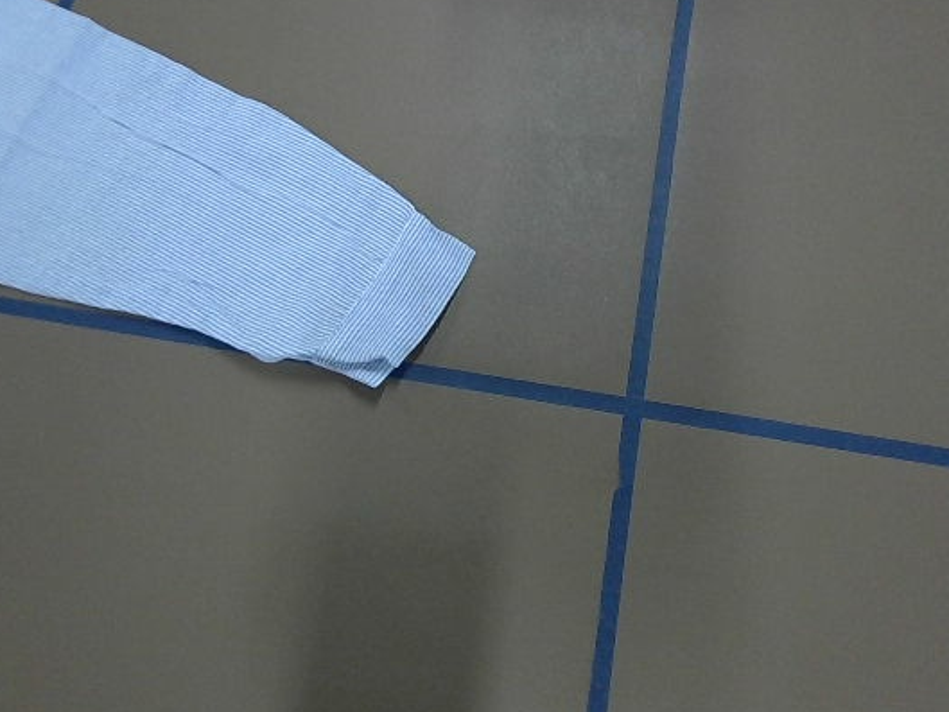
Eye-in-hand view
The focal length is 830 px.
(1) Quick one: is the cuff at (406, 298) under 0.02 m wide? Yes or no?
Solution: no
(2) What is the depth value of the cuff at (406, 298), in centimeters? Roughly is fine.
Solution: 47
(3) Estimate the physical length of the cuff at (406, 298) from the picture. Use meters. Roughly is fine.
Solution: 0.10
